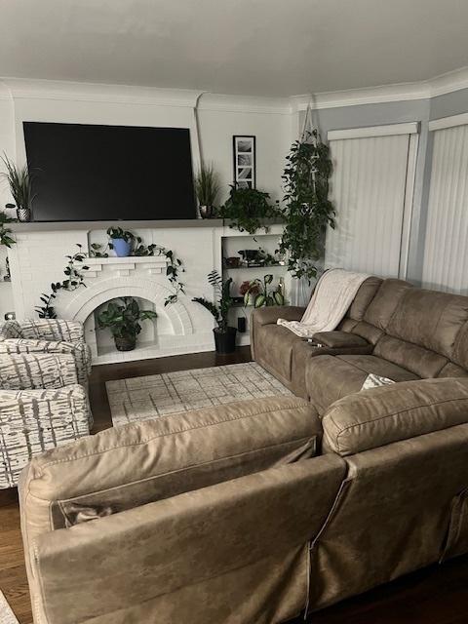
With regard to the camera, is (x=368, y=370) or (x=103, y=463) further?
(x=368, y=370)

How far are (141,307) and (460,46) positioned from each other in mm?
3642

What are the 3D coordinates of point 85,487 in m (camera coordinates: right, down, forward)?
(-0.39, 0.46, 1.14)

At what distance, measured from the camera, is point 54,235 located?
163 inches

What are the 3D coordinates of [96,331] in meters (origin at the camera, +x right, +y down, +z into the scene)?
(-1.47, 0.20, 4.61)

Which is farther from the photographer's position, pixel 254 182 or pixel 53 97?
pixel 254 182

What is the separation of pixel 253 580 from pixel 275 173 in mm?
4285

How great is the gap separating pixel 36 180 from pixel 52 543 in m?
3.81

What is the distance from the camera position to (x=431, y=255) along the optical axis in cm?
425

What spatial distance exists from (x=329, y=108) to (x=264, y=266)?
5.87ft

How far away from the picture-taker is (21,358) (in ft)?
8.11

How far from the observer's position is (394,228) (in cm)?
445

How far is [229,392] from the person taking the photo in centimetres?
373

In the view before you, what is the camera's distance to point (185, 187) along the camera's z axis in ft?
14.8

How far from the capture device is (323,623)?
5.34ft

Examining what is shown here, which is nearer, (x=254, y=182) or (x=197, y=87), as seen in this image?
(x=197, y=87)

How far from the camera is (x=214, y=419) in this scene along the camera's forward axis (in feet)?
4.46

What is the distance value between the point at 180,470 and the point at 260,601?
591 millimetres

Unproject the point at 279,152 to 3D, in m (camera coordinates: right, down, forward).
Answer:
(0.51, -1.80, 4.88)

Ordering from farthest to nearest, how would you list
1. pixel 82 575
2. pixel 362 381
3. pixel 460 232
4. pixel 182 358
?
pixel 182 358 > pixel 460 232 > pixel 362 381 > pixel 82 575

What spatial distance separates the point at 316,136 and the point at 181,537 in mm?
4324

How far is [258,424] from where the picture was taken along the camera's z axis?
1.36 meters

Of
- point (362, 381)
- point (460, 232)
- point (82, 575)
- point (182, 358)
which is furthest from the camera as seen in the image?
point (182, 358)
